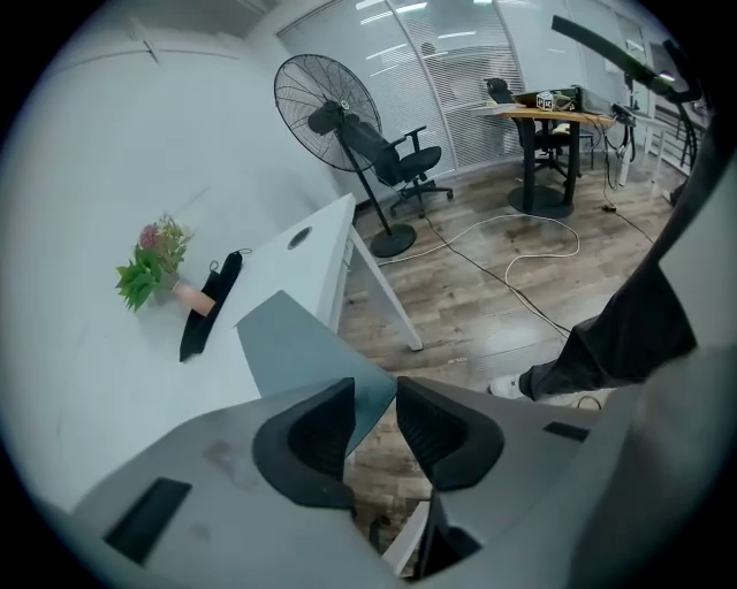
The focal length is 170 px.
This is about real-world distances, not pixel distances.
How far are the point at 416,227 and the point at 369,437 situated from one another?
1.506 metres

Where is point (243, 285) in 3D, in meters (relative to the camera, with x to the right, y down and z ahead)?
(-0.303, -0.016, 0.352)

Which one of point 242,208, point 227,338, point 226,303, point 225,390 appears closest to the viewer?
point 225,390

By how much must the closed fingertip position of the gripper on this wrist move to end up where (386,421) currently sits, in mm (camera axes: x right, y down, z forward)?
(58, 563, 601)

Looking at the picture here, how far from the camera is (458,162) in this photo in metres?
1.570

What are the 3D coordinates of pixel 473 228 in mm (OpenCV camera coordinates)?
(734, -467, 1109)

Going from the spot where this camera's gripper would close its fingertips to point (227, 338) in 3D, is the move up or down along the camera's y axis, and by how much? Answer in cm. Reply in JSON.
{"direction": "down", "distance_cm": 2.7}

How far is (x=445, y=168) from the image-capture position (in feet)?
5.416

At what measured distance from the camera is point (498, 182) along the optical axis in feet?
4.219

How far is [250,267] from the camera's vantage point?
411 mm

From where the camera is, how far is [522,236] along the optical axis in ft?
2.900

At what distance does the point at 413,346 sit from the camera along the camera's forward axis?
792mm

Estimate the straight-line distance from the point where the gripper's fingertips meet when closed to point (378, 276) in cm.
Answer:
35.9

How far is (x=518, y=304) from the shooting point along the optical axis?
0.708 metres

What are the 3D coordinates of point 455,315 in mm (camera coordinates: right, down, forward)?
(429, 120, 841)

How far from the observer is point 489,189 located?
127.8cm

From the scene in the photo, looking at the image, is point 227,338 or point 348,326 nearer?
point 227,338

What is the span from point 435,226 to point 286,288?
1357 millimetres

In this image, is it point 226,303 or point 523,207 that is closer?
point 226,303

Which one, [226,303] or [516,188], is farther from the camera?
[516,188]

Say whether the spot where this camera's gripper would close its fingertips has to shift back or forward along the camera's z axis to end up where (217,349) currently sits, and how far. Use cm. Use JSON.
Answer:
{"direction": "forward", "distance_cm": 13.4}

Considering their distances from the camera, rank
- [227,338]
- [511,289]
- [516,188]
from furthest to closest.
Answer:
[516,188] → [511,289] → [227,338]

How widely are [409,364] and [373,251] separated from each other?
0.948 meters

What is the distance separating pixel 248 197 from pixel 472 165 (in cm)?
220.9

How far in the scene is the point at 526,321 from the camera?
0.648 m

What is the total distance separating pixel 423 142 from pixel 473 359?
206.7 centimetres

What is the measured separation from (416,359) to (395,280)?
557 millimetres
